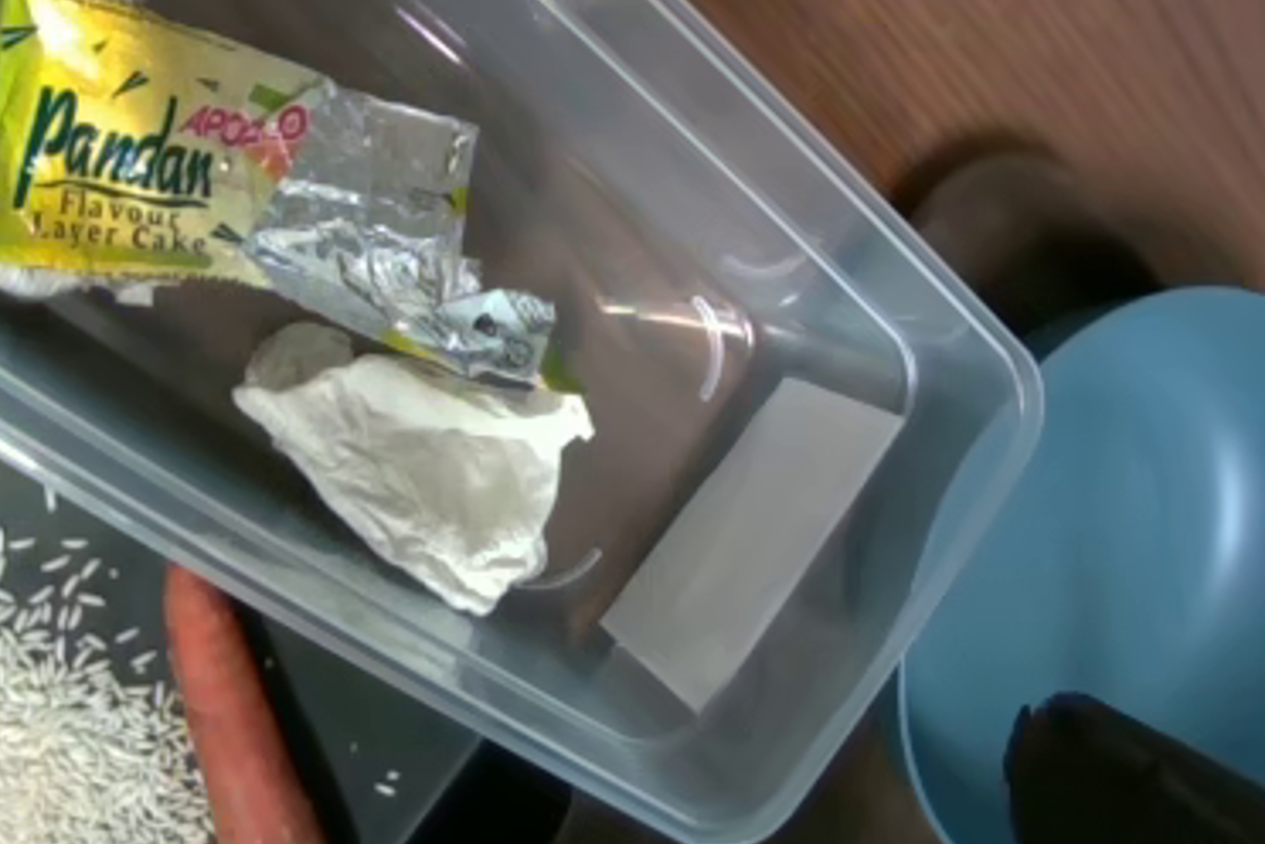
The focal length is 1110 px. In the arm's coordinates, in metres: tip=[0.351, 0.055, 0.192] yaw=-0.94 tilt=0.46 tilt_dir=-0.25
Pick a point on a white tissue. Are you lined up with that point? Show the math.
White tissue: at (423, 447)
Where the gripper would land: (201, 377)
Error right in the image ≈ 0.046 m
Error up in the image ≈ -0.013 m
Image right, in the arm's axes = (cos(yaw), sin(yaw)) = (cos(-0.94), sin(-0.94)) = (0.590, -0.808)
Image up, in the arm's axes = (-sin(yaw), cos(yaw)) = (0.808, 0.590)
Move = error right × image right + error up × image up = 0.046 × (0.590, -0.808) + (-0.013) × (0.808, 0.590) = (0.017, -0.045) m
Goal = tip + move = (0.351, 0.055) + (0.017, -0.045) = (0.368, 0.010) m
Distance to move = √(0.017² + (-0.045)²) = 0.048 m
Lined up (within 0.02 m)? 0.048 ≥ 0.02, so no
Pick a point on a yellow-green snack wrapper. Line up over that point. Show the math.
Yellow-green snack wrapper: at (127, 127)
Where the gripper would land: (201, 377)
Error right in the image ≈ -0.017 m
Error up in the image ≈ 0.060 m
Image right, in the arm's axes = (cos(yaw), sin(yaw)) = (cos(-0.94), sin(-0.94)) = (0.590, -0.808)
Image up, in the arm's axes = (-sin(yaw), cos(yaw)) = (0.808, 0.590)
Move = error right × image right + error up × image up = -0.017 × (0.590, -0.808) + 0.060 × (0.808, 0.590) = (0.038, 0.049) m
Goal = tip + move = (0.351, 0.055) + (0.038, 0.049) = (0.389, 0.104) m
Distance to move = √(0.038² + 0.049²) = 0.062 m
Lined up to begin with (within 0.02 m)? 0.062 ≥ 0.02, so no
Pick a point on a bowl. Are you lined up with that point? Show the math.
Bowl: at (1164, 590)
Where the gripper would land: (201, 377)
Error right in the image ≈ 0.341 m
Error up in the image ≈ -0.097 m
Image right, in the arm's axes = (cos(yaw), sin(yaw)) = (cos(-0.94), sin(-0.94)) = (0.590, -0.808)
Image up, in the arm's axes = (-sin(yaw), cos(yaw)) = (0.808, 0.590)
Move = error right × image right + error up × image up = 0.341 × (0.590, -0.808) + (-0.097) × (0.808, 0.590) = (0.123, -0.333) m
Goal = tip + move = (0.351, 0.055) + (0.123, -0.333) = (0.474, -0.278) m
Distance to move = √(0.123² + (-0.333)²) = 0.355 m
Lined up (within 0.02 m)? 0.355 ≥ 0.02, so no
